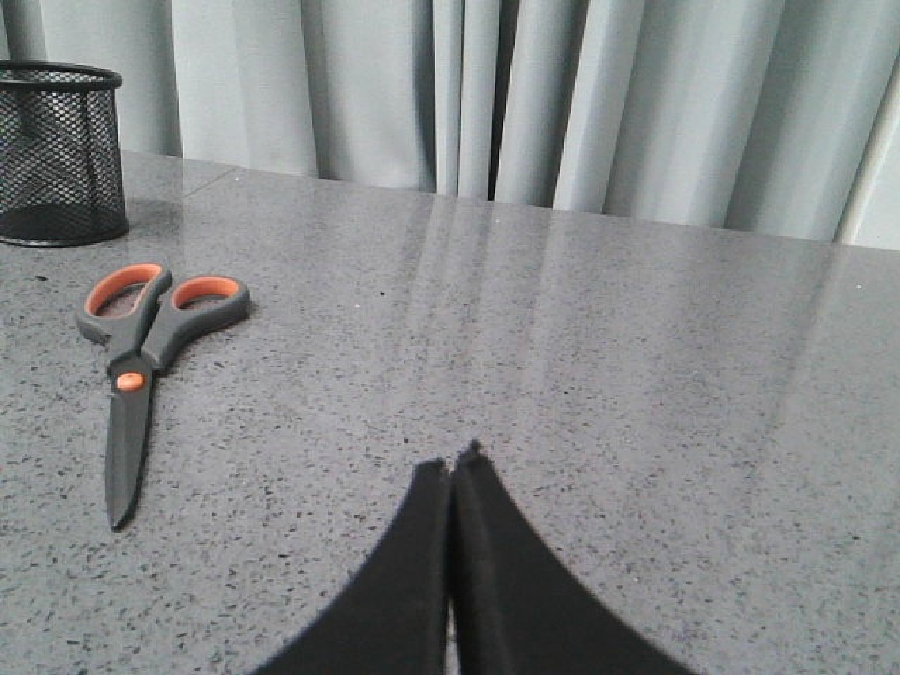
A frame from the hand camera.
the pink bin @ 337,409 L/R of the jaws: no pink bin in view
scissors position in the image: 141,369
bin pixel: 58,152
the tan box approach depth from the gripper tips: no tan box visible
